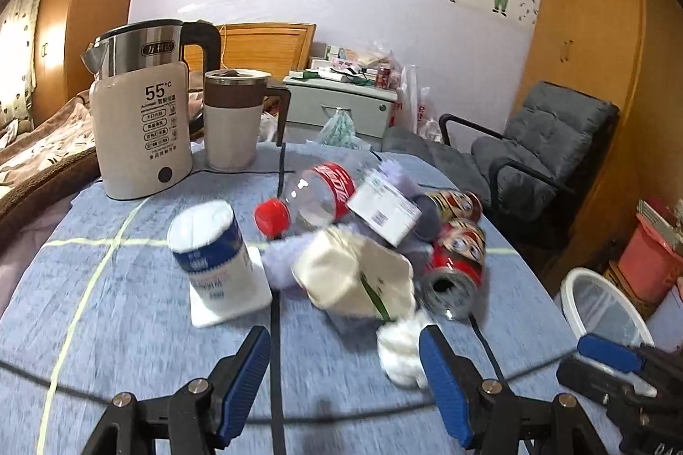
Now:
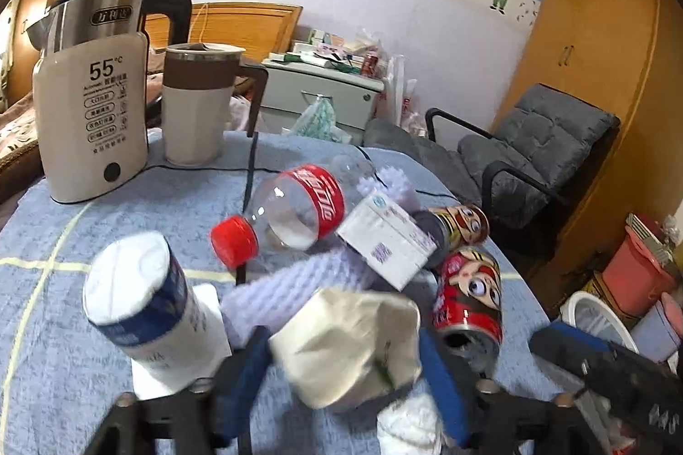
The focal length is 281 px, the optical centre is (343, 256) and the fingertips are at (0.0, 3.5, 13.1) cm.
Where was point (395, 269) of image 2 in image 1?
[390, 230]
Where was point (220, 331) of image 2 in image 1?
[262, 275]
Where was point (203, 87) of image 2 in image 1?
[237, 106]
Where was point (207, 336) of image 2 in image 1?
[253, 275]
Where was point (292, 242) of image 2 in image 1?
[317, 223]
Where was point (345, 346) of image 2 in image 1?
[341, 263]
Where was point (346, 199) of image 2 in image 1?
[356, 186]
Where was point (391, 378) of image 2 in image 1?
[385, 306]
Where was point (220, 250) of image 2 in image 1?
[262, 222]
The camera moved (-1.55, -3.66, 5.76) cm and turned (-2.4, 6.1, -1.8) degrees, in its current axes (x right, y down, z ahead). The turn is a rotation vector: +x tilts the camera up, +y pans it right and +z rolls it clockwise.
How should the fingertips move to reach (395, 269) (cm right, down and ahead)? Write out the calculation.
Same point in image 1: (390, 230)
Lens distortion: small
Corrected for the turn = (390, 230) rotated by (2.4, -6.1, 1.8) degrees = (361, 219)
Parallax in y = 219 - 269 = -50 px
Pixels from centre = 219 - 256 = -37 px
Depth = (focal length × move down - pixels from centre × move ahead) / parallax = (281 × (-3.66) - (-37) × 5.76) / (-50) = (-1028.46 - (-213.12)) / (-50) = -815.34 / (-50) = 16.3 cm
Right of the camera = (x - centre x) × depth / focal length = (395 - 343) × 16.3 / 281 = 3.0 cm
Down from the camera = (y - centre y) × depth / focal length = (269 - 256) × 16.3 / 281 = 0.8 cm
Offset = (right, down, depth) - fingertips = (3.0, 0.8, 16.3) - (0.0, 3.5, 13.1) = (3.0, -2.7, 3.2) cm
Would closing now pinch that exact spot? no
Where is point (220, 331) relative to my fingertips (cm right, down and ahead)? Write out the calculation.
Same point in image 1: (262, 275)
Lens distortion: too large to triangulate
Depth by eye ≈ 13.5 cm
Right of the camera ≈ -6.5 cm
Down from the camera ≈ 4.0 cm
Offset = (right, down, depth) - fingertips = (-6.5, 4.0, 13.5) - (0.0, 3.5, 13.1) = (-6.5, 0.5, 0.4) cm
Would closing now pinch that exact spot? no
